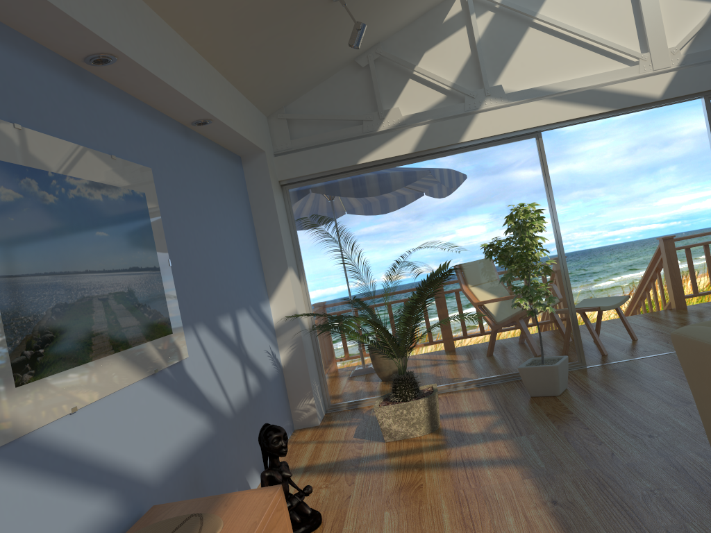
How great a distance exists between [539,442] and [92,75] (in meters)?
2.95

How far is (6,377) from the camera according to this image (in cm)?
170

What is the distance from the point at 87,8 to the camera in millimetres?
2198

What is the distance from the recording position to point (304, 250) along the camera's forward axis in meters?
5.26

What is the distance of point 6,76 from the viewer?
1.98 m

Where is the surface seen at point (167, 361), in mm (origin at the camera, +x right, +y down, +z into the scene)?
(-839, 427, 2751)

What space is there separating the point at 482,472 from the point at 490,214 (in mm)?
2463

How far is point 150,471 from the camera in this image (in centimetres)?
242

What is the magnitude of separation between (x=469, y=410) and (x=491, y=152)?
212cm

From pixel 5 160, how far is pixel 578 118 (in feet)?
14.1

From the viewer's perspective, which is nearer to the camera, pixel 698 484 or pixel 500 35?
pixel 698 484

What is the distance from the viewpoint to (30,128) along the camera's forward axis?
2055mm

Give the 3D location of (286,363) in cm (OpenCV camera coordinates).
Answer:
(-55, 77, 487)

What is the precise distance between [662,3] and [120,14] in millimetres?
4333

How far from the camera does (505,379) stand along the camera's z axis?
5.11 metres

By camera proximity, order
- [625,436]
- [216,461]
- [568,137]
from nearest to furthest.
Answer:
1. [216,461]
2. [625,436]
3. [568,137]

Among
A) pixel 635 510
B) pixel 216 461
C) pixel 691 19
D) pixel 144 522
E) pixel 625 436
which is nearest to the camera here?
pixel 144 522

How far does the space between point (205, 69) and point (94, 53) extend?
48.9 inches

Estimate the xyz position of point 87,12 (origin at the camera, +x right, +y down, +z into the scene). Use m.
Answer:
(-0.95, -0.90, 2.19)

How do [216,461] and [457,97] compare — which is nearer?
[216,461]

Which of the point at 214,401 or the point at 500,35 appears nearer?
the point at 214,401

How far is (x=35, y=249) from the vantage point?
6.37 feet

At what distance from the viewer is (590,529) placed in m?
2.42
